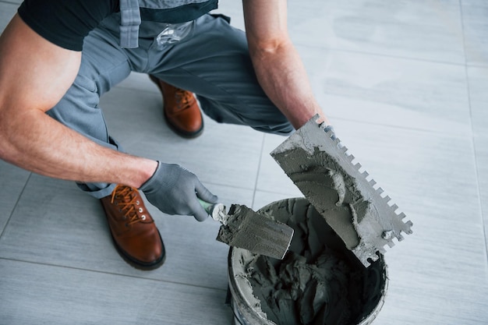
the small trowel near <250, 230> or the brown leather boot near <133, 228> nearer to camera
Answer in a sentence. Out of the small trowel near <250, 230> and the brown leather boot near <133, 228>, closest to the camera is the small trowel.
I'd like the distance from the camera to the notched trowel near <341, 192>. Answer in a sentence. The range from the camera to the notched trowel near <341, 192> is 1.39 metres.
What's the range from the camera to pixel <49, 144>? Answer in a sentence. Along the camera's viewing axis, pixel <49, 144> is 1.35 metres out.
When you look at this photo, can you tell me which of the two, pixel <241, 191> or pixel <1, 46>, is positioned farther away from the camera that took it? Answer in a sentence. For pixel <241, 191> versus pixel <1, 46>, the deeper object is pixel <241, 191>.
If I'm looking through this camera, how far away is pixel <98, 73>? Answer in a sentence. The camera is separated from pixel <98, 73> by 1.54 metres.
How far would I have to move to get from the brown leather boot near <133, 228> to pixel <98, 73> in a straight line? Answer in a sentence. The brown leather boot near <133, 228> and pixel <98, 73> sit about 0.34 metres from each other.
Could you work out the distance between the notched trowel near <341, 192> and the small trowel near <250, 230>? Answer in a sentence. The segment joining the notched trowel near <341, 192> and the small trowel near <250, 230> has a length of 0.18 metres.
